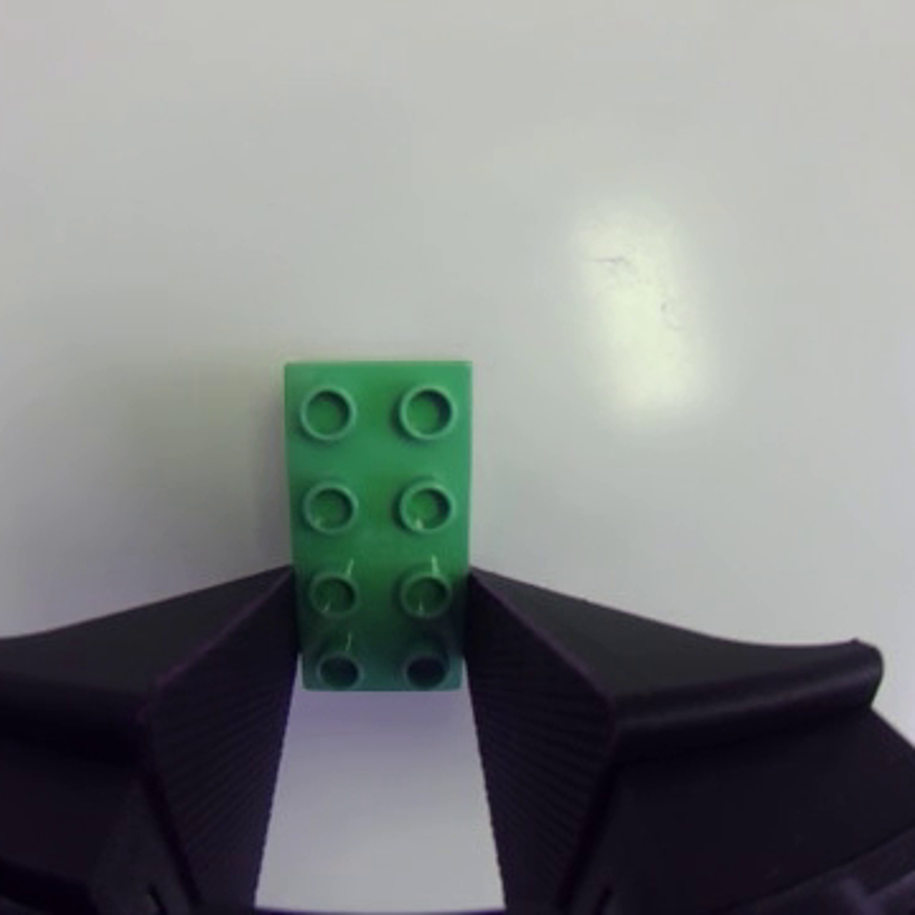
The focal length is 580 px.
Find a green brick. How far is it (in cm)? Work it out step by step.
Location: (379, 415)
Endpoints: (291, 526), (466, 526)
Size in pixels = 466 - 291 = 175 px
Physical size ≈ 3.3 cm
Distance from the camera = focal length * physical size / size in pixels = 580 * 3.3 / 175 = 10.9 cm
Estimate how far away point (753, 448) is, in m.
0.121
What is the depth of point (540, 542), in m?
0.126
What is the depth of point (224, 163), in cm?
12.9
